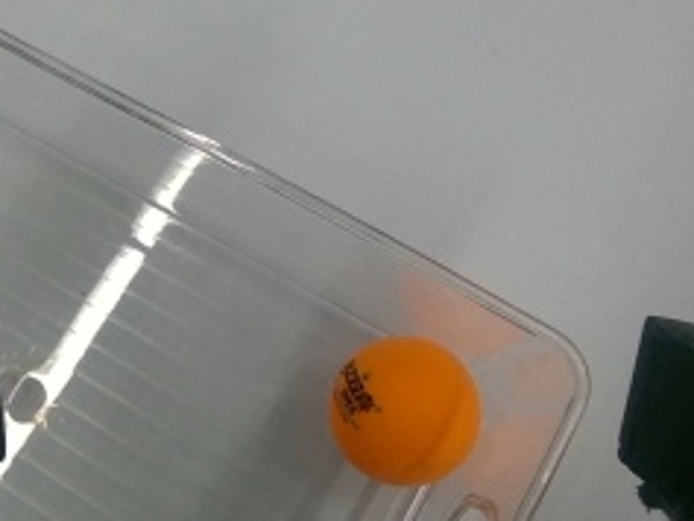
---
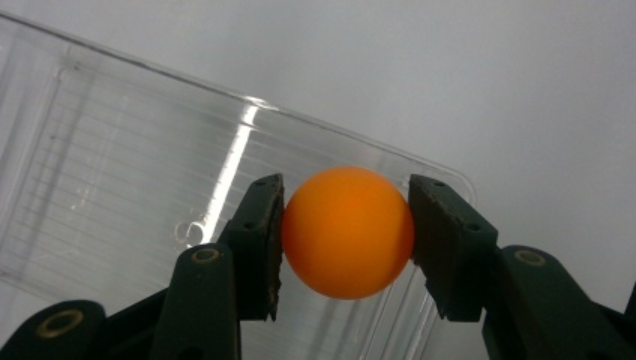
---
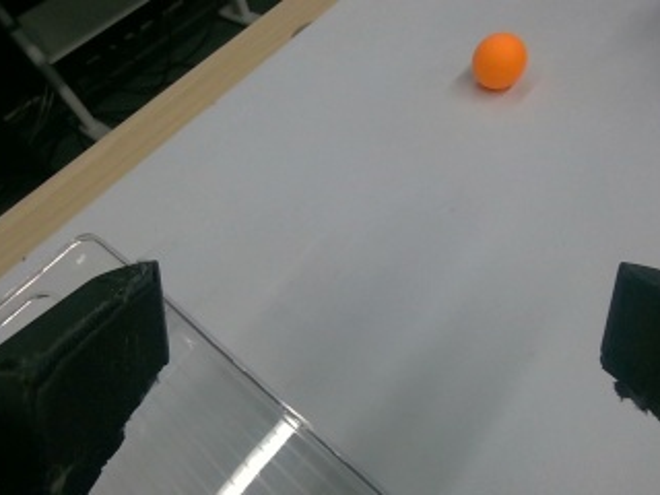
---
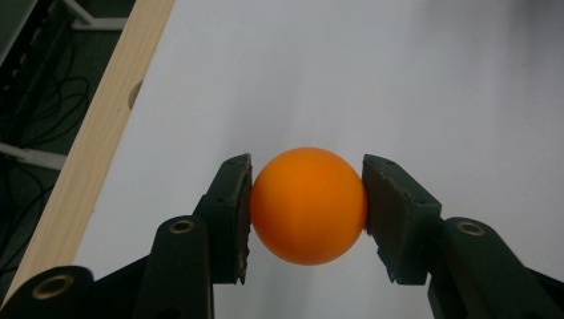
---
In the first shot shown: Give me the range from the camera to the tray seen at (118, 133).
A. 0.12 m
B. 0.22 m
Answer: B
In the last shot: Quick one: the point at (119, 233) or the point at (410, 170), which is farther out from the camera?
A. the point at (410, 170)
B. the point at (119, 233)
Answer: B
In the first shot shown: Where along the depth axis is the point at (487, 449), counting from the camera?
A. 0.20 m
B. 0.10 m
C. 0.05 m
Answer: A
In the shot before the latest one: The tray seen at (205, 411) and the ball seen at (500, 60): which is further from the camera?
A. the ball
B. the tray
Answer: A
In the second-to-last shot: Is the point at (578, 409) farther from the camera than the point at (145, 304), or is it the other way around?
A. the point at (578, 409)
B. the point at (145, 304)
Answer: A
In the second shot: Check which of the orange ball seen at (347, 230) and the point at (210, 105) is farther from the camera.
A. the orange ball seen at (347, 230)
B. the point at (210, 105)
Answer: B
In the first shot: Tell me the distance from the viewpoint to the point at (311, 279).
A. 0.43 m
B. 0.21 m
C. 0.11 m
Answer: B
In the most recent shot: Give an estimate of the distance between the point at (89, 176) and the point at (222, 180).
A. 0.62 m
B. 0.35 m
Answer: B
